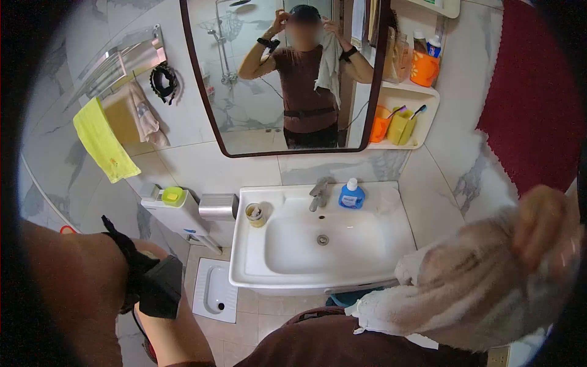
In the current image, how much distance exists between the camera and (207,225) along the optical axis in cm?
106.0

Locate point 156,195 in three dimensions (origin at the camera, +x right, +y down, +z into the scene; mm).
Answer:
(-823, 76, 802)

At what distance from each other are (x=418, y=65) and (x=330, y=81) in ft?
1.610

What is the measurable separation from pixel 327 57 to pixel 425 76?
464 millimetres

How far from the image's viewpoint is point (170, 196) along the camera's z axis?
784 millimetres

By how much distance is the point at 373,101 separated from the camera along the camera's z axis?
1.497ft

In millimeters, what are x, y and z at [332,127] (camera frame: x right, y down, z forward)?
(156, -313, 1044)

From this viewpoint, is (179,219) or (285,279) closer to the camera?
(285,279)

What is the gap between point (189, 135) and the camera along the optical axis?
0.639 m

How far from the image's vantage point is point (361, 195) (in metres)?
0.817

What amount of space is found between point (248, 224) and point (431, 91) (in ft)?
2.901

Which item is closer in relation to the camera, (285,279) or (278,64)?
(285,279)

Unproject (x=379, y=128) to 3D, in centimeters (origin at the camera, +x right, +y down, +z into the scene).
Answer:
(23.5, -17.0, 55.0)

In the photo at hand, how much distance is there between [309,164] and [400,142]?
1.263 ft

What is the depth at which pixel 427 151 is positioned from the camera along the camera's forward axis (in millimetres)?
604

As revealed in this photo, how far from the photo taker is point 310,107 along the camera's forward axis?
3.011 ft

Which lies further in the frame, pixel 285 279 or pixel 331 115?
pixel 331 115

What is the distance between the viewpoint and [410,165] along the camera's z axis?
2.456ft

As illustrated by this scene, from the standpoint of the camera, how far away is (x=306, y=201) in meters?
0.895

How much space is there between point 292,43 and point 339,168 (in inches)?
27.94

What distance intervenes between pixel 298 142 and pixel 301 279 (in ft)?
2.534
